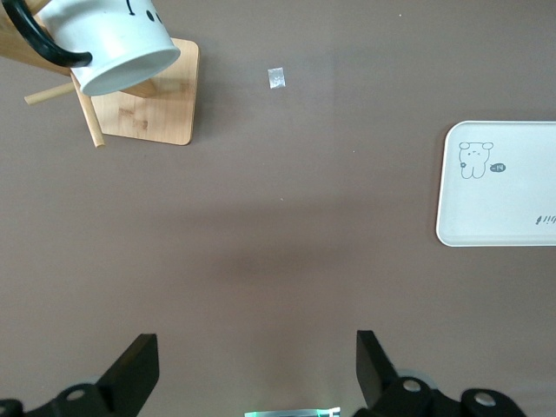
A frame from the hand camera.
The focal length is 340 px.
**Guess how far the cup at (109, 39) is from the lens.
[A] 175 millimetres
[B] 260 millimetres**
B

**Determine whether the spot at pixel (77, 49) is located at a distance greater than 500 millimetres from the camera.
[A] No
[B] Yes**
A

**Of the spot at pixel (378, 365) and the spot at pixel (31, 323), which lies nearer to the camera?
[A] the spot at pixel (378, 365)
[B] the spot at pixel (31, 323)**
A

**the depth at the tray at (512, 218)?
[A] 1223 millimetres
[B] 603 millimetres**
B

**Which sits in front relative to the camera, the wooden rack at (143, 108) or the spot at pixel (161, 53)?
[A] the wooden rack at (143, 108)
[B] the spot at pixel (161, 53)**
B

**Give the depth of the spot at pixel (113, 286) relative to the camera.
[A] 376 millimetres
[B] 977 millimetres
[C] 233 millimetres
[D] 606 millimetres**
D

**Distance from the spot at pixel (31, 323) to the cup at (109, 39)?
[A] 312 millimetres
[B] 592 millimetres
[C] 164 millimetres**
B

